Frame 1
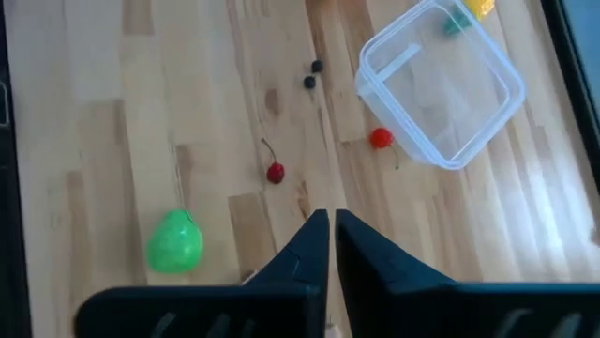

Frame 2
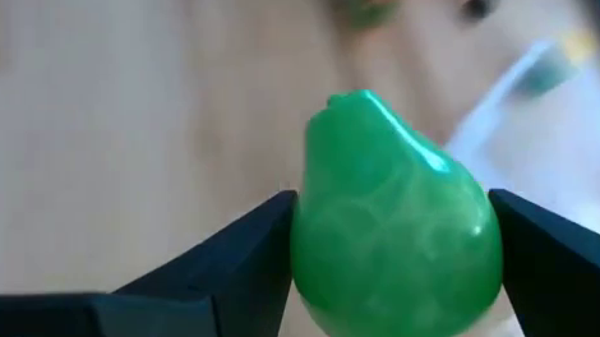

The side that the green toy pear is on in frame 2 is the right.
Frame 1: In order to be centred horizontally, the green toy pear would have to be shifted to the right.
